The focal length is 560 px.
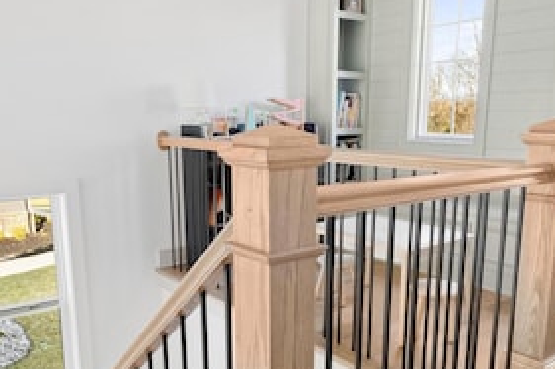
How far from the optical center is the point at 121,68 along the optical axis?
366 cm

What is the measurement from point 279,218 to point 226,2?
10.9 ft

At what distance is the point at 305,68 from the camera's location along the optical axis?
4.51 meters

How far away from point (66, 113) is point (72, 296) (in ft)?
3.91

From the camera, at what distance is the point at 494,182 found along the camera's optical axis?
1.61 m

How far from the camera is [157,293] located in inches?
154

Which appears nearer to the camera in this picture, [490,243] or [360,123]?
[490,243]

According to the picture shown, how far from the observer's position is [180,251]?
155 inches

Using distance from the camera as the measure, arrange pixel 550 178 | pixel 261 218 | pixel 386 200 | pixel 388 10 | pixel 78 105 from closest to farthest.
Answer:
pixel 261 218 → pixel 386 200 → pixel 550 178 → pixel 78 105 → pixel 388 10

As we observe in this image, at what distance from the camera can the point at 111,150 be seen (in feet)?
12.0

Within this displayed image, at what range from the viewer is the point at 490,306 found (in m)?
3.35

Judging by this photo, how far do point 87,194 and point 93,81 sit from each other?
27.9 inches

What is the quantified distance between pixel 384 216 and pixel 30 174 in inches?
101

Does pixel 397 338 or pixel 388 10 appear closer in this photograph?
pixel 397 338

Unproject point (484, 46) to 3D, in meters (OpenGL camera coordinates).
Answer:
(1.36, 0.90, -3.81)

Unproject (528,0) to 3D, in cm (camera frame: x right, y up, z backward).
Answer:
(154, 112, -359)

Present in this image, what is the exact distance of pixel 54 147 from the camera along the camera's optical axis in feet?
11.2

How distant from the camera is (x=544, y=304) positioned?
1.85 meters

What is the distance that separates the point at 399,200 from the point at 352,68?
348cm

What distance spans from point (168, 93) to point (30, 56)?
35.7 inches

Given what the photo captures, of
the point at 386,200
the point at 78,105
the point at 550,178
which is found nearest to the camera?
the point at 386,200

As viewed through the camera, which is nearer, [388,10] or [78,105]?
[78,105]

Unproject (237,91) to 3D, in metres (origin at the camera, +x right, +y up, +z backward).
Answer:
(-0.30, 0.68, -4.23)
